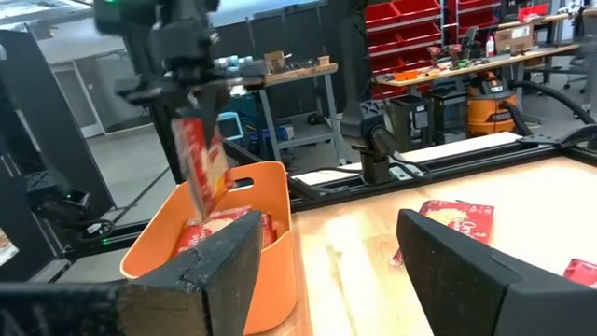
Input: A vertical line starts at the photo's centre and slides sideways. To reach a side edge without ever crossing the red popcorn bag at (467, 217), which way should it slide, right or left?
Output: Left
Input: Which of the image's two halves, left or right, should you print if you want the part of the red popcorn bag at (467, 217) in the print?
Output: Right
